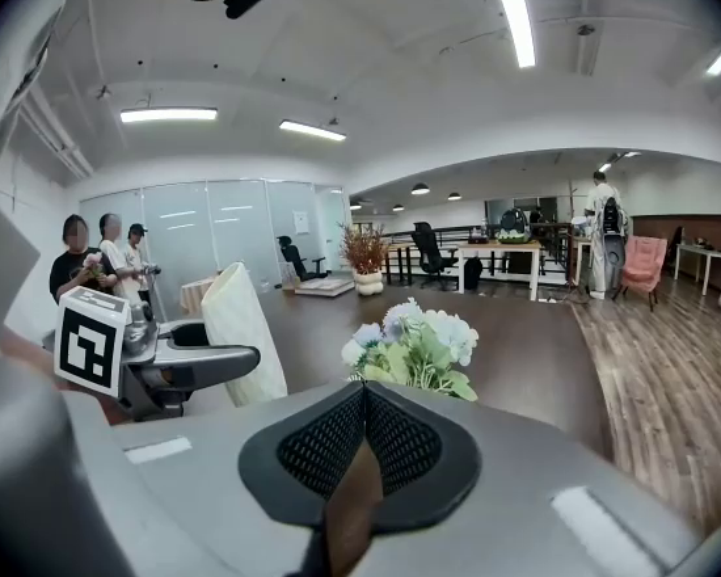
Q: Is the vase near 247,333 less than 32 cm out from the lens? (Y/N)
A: Y
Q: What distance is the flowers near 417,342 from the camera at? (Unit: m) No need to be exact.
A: 0.22 m
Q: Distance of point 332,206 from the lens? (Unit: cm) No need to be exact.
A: 447 cm
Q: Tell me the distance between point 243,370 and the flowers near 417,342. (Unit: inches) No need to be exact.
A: 7 in
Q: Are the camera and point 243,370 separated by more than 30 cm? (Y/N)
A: N
